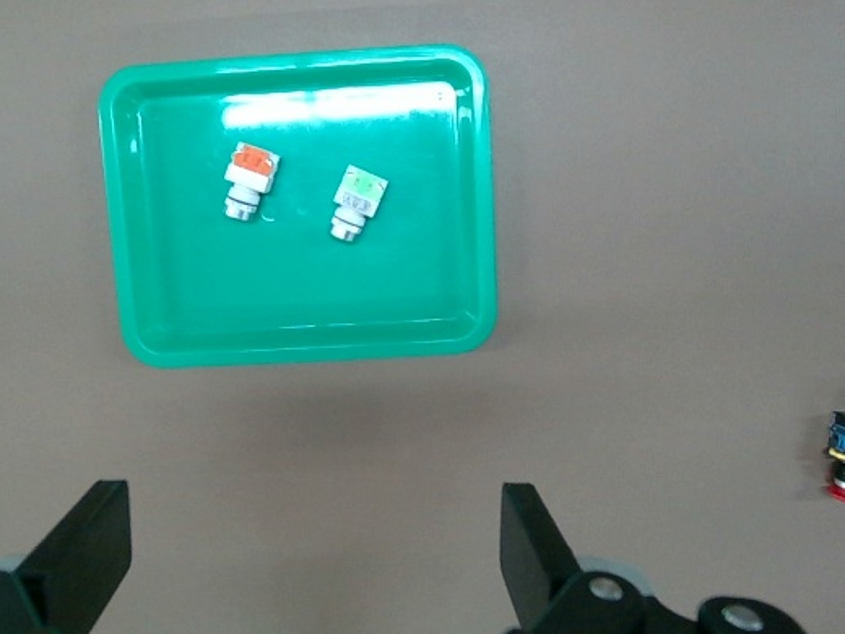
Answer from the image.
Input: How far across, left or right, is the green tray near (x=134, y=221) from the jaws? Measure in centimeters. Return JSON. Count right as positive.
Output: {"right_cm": -19}
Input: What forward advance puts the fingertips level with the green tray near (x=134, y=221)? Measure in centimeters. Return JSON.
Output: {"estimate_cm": 40}
